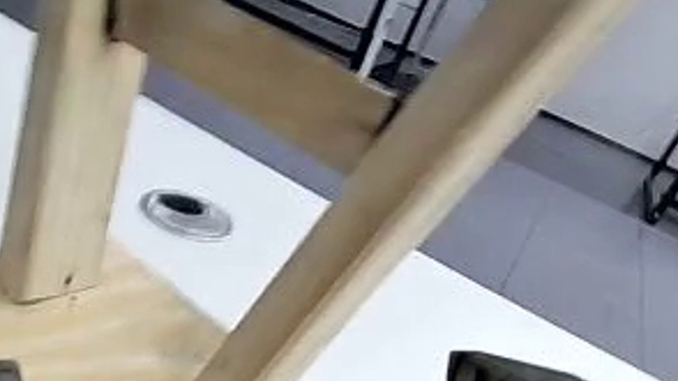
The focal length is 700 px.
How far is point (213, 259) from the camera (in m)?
0.39
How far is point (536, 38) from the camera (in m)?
0.15
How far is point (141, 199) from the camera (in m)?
0.42
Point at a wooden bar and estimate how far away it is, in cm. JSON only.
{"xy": [485, 91], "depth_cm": 15.7}
